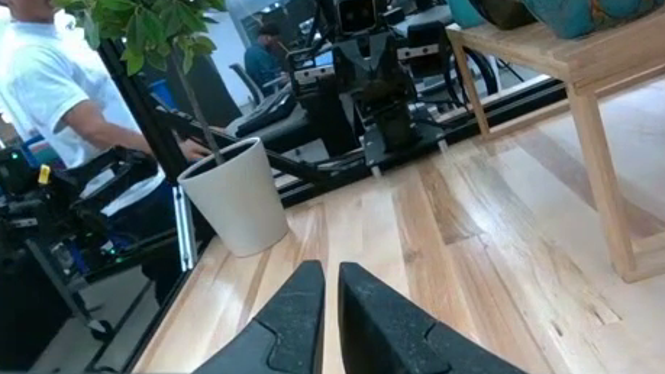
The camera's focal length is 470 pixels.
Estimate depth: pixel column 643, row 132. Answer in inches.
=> ~20.7 in
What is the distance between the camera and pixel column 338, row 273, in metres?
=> ~0.096 m
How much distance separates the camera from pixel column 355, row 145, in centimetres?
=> ~110.2 cm
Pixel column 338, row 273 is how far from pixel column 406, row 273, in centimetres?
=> ~37.9 cm
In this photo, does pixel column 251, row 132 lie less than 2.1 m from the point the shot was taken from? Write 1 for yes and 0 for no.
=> 1
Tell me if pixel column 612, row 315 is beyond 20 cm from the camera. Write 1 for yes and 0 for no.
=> 1
